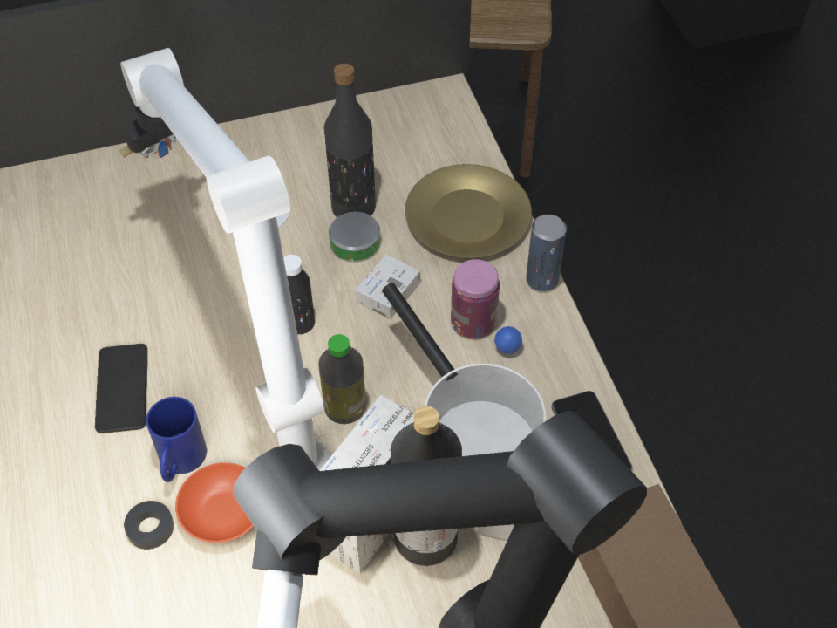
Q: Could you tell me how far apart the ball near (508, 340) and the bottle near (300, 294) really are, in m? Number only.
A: 0.32
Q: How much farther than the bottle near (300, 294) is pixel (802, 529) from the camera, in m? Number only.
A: 0.71
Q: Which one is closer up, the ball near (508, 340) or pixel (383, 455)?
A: pixel (383, 455)
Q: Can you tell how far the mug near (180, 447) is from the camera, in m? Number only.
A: 1.58
